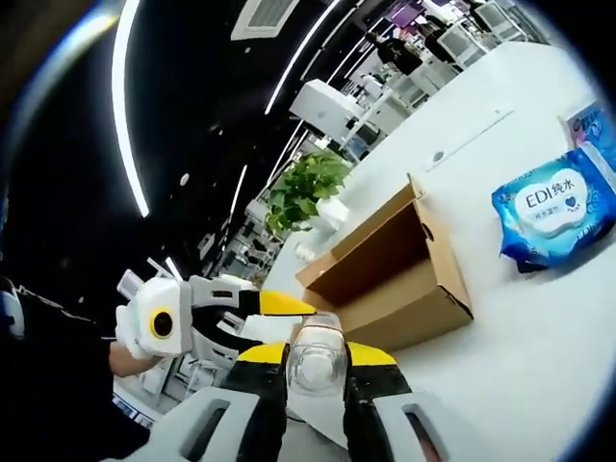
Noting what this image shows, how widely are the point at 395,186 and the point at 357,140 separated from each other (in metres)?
4.192

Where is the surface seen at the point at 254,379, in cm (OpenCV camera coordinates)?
(-2.4, 5.0, 6.4)

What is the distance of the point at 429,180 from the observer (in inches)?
15.66

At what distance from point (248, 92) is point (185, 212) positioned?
8.374ft

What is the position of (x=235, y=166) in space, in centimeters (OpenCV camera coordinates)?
(-187.8, -189.0, 419.8)

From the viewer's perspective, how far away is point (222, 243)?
547.2 centimetres

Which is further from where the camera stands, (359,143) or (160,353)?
(359,143)

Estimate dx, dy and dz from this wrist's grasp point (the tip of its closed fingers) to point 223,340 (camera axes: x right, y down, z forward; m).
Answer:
(-0.103, 0.036, 0.045)

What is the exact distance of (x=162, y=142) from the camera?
176.2 centimetres

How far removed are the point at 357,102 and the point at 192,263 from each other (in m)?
6.425

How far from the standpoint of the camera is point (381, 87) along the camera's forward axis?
3.931m

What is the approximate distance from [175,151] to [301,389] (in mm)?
3196

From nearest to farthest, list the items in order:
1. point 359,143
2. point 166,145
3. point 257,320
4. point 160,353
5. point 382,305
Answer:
point 160,353, point 382,305, point 257,320, point 166,145, point 359,143

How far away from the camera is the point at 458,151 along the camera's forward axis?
335 mm

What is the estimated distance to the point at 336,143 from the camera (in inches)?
209.72

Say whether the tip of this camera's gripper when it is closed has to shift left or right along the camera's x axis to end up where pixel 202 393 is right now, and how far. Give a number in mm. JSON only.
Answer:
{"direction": "left", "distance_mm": 50}

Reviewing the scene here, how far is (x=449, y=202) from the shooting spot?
1.005 feet

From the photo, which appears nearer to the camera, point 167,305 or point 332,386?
point 332,386

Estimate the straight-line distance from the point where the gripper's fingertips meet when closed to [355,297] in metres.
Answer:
0.299

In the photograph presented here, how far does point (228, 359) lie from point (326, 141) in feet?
20.256

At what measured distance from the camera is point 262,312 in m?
0.163

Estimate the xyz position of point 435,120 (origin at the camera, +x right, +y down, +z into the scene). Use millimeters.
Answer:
(408, -438, 508)

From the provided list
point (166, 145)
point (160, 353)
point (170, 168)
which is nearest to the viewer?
point (160, 353)

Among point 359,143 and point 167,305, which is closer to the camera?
point 167,305

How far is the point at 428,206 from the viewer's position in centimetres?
35.9

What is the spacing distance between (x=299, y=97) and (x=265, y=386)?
20.171ft

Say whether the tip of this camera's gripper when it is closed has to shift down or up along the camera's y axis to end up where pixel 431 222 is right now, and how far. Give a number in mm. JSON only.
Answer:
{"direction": "up", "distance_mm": 88}
